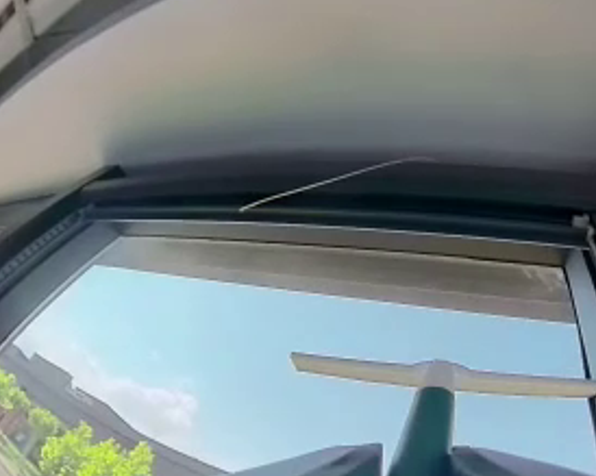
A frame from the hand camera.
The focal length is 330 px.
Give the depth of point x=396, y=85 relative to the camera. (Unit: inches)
The camera is 15 in from point x=396, y=85.

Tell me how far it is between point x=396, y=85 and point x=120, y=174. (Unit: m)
Roughly 0.60 m.

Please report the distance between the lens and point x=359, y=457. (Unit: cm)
I'd estimate 8 cm.

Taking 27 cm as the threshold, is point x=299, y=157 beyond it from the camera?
yes

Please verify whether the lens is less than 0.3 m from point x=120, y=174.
no

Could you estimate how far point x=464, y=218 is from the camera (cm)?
That's 29 cm.

